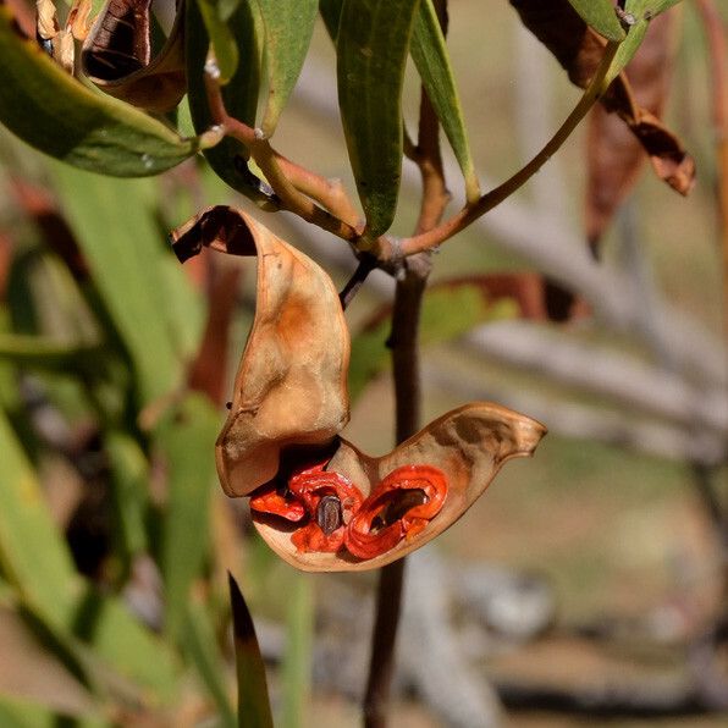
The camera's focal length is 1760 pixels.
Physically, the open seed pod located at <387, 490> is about 33 mm in length.
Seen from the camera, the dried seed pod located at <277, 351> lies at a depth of 184 mm.
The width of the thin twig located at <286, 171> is 3 mm.
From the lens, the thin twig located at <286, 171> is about 194 mm away.
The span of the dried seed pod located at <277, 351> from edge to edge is 11 mm.
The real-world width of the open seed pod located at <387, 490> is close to 14 mm.
